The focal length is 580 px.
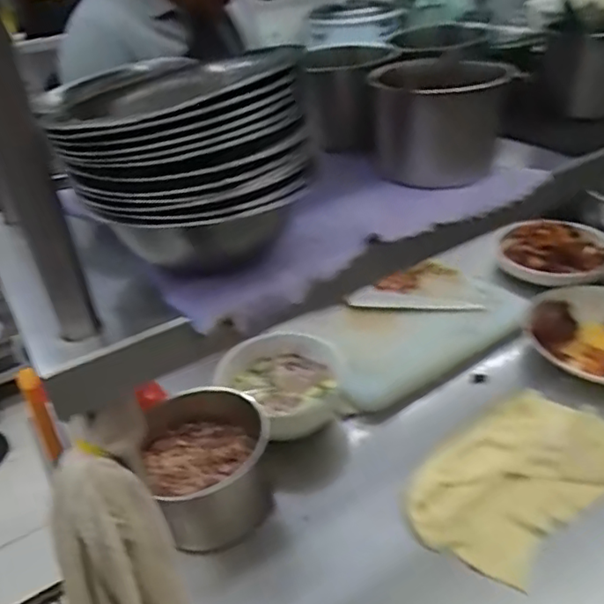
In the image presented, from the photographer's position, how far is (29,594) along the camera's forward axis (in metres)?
1.615

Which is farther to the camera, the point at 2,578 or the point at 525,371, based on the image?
the point at 2,578

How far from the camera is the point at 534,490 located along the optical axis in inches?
28.65

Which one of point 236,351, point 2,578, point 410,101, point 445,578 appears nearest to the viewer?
point 410,101

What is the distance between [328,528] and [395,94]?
499 millimetres

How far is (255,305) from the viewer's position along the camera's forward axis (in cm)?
40.1

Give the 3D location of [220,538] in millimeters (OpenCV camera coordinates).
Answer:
(-98, 284, 693)

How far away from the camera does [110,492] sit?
1.329ft

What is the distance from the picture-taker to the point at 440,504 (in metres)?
0.714

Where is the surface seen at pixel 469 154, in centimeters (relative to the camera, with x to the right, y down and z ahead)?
(15.7, -13.8, 54.0)

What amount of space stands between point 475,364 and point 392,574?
1.343 feet

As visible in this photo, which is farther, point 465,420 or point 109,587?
point 465,420

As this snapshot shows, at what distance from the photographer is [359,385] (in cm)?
88.1

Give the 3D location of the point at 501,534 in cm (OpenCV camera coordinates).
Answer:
(23.5, 27.4, 68.0)

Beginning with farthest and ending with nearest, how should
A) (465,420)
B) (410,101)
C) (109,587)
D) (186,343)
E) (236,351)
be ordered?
(236,351)
(465,420)
(410,101)
(109,587)
(186,343)

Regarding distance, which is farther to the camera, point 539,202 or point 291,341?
point 291,341

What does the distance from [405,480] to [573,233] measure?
2.353 ft

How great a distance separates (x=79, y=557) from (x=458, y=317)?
766mm

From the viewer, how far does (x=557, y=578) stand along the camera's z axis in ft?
2.095

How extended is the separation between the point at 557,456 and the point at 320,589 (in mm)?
360

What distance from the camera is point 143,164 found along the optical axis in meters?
0.337

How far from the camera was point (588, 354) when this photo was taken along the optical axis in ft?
3.038

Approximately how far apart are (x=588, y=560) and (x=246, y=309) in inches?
20.87
